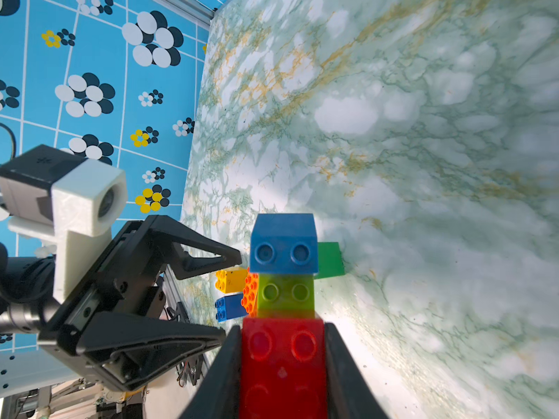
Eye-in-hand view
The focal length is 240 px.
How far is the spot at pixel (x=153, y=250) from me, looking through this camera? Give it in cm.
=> 20.3 centimetres.
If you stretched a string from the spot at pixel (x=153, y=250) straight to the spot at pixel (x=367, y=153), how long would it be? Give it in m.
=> 0.206 metres.
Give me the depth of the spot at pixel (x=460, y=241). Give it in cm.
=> 15.7 centimetres.
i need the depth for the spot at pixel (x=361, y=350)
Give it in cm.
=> 20.7 centimetres.
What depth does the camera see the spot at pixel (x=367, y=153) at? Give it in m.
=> 0.212 metres.
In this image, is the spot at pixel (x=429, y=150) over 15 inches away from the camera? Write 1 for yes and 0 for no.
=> 0
